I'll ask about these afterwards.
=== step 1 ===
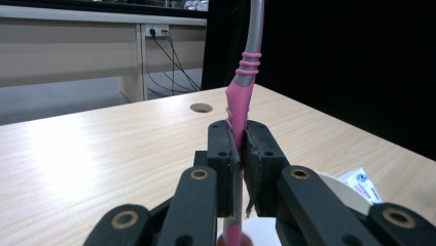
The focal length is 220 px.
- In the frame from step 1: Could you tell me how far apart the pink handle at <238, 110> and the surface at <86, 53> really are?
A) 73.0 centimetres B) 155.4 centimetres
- B
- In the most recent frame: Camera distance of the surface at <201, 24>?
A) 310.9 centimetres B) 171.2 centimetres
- B
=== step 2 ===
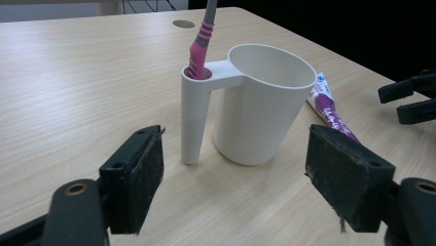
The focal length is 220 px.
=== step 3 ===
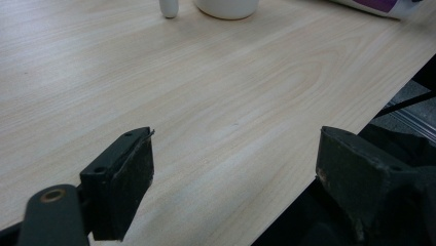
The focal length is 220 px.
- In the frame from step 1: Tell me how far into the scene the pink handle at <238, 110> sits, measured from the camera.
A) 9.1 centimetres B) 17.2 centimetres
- A
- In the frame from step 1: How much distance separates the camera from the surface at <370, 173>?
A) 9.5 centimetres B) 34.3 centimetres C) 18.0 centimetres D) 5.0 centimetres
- B
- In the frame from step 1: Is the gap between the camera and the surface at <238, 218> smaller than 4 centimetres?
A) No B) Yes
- A
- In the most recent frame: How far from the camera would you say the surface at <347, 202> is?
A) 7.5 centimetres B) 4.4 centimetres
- A
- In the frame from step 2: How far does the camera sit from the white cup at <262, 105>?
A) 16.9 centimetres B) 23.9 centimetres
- A
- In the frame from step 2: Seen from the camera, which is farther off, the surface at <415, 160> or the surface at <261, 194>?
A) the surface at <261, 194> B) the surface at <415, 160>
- B
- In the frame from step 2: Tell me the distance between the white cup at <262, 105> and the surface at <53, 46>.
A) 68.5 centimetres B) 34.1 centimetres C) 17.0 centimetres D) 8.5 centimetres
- B
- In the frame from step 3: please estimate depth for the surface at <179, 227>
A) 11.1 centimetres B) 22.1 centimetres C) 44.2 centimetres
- A
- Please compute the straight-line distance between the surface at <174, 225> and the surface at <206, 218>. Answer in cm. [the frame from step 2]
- 2.5 centimetres
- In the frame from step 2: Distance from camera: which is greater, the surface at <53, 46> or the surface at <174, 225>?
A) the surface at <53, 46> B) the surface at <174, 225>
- A
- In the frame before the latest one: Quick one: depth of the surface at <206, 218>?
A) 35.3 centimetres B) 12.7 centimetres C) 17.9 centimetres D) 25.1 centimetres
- C
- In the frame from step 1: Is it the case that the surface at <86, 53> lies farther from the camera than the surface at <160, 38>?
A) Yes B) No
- B
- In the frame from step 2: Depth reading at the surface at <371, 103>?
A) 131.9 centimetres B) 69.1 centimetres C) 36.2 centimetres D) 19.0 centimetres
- C
